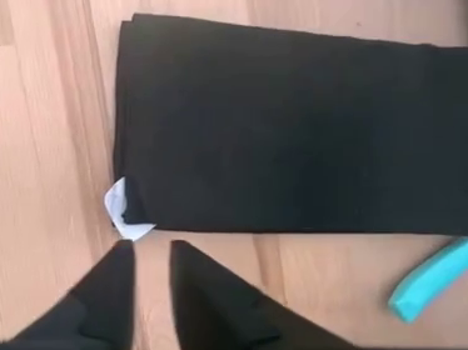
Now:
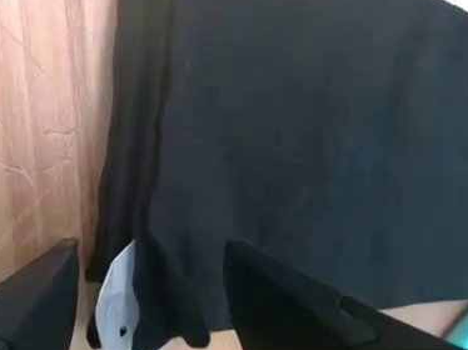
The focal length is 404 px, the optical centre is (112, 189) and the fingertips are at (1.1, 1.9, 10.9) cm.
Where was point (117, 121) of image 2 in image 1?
[117, 119]
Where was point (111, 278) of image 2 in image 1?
[115, 188]
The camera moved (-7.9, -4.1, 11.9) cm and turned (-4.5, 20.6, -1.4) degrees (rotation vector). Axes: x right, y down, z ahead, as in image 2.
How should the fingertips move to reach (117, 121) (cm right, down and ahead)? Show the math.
Match in image 1: (117, 119)
Lens distortion: small
Without the rotation = (117, 119) rotated by (4.5, -20.6, 1.4) degrees = (-33, 78)
Disparity in x = -33 - 117 = -150 px
Pixels from centre = -33 - 112 = -145 px
Depth = (focal length * move right - pixels from centre * move ahead) / disparity = (404 * (-7.9) - (-145) * 11.9) / (-150) = (-3191.6 - (-1725.5)) / (-150) = -1466.1 / (-150) = 9.8 cm
Right of the camera = (x - centre x) * depth / focal length = (117 - 112) * 9.8 / 404 = 0.1 cm
Down from the camera = (y - centre y) * depth / focal length = (121 - 189) * 9.8 / 404 = -1.6 cm
Offset = (right, down, depth) - fingertips = (0.1, -1.6, 9.8) - (1.1, 1.9, 10.9) = (-1.0, -3.5, -1.1) cm
Between the fingers? no
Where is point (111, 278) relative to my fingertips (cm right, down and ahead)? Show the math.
Match in image 1: (115, 188)
Lens distortion: small
Without the rotation = (115, 188) rotated by (4.5, -20.6, 1.4) degrees = (-36, 153)
Disparity in x = -36 - 111 = -147 px
Pixels from centre = -36 - 112 = -148 px
Depth = (focal length * move right - pixels from centre * move ahead) / disparity = (404 * (-7.9) - (-148) * 11.9) / (-147) = (-3191.6 - (-1761.2)) / (-147) = -1430.4 / (-147) = 9.7 cm
Right of the camera = (x - centre x) * depth / focal length = (111 - 112) * 9.7 / 404 = 0.0 cm
Down from the camera = (y - centre y) * depth / focal length = (278 - 189) * 9.7 / 404 = 2.1 cm
Offset = (right, down, depth) - fingertips = (0.0, 2.1, 9.7) - (1.1, 1.9, 10.9) = (-1.1, 0.2, -1.2) cm
Between the fingers? yes
